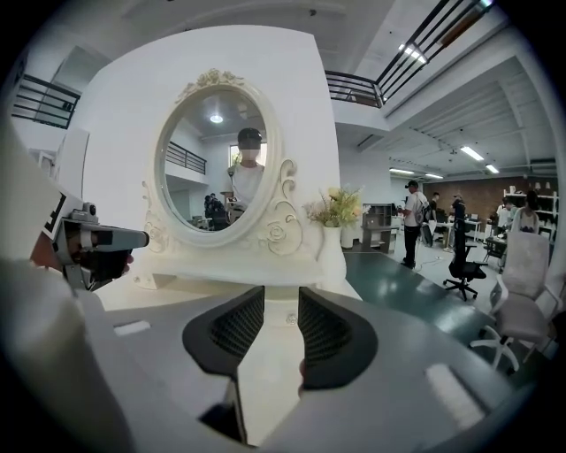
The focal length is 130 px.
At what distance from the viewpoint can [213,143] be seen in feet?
1.448

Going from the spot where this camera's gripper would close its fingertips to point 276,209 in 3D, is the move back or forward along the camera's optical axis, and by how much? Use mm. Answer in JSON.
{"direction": "forward", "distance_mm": 313}

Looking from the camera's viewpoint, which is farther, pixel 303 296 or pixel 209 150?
pixel 209 150

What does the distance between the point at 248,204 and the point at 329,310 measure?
420mm

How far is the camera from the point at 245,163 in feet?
1.451

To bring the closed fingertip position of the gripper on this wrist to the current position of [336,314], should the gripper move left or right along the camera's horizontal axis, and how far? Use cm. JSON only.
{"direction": "right", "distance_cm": 3.8}

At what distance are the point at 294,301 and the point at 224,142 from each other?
552mm

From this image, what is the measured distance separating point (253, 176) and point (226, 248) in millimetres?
263

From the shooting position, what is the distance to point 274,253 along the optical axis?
436mm

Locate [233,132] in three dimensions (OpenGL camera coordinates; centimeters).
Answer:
(-17.5, 33.4, -43.0)

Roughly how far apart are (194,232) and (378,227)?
149.31 inches

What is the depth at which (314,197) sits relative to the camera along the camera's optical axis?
17.08 inches

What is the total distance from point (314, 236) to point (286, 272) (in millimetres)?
161

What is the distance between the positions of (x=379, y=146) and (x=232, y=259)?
375.5cm

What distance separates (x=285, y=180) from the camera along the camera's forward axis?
40.4 cm

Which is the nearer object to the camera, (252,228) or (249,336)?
(249,336)

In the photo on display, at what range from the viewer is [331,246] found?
0.396 metres

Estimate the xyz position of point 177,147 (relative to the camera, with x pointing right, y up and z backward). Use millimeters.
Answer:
(-427, 310, -432)

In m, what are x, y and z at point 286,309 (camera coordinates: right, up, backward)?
(0.014, -0.181, -0.249)

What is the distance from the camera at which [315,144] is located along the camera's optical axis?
0.419 meters

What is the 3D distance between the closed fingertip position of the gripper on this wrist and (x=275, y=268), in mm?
286

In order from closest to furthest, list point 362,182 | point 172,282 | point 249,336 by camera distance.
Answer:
1. point 249,336
2. point 172,282
3. point 362,182

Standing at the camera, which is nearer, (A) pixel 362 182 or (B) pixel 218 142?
(B) pixel 218 142

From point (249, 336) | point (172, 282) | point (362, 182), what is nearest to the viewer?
point (249, 336)

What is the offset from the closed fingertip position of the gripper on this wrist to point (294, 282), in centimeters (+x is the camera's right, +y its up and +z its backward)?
(4.3, -9.4, -20.1)

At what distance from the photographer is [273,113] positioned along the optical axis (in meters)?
0.371

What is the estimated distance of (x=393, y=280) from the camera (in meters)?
1.465
